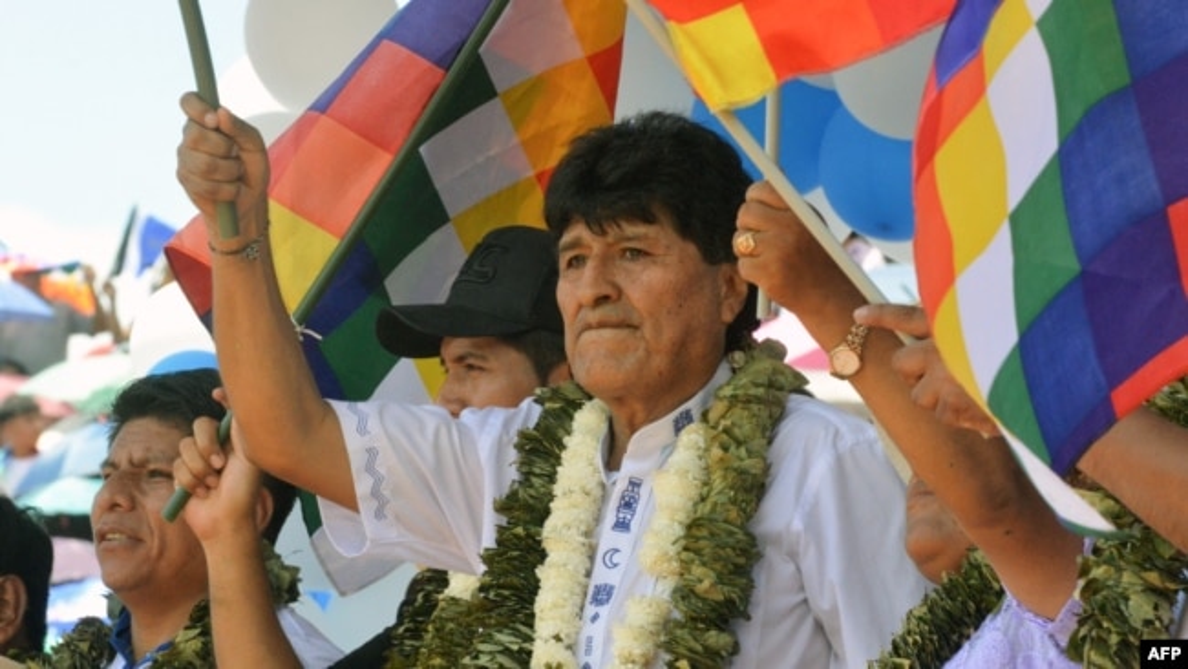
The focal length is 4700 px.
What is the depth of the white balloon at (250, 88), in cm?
1210.9
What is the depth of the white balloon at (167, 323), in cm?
1224.2
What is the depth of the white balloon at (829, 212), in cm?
1189.8
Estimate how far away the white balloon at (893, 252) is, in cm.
1166.4
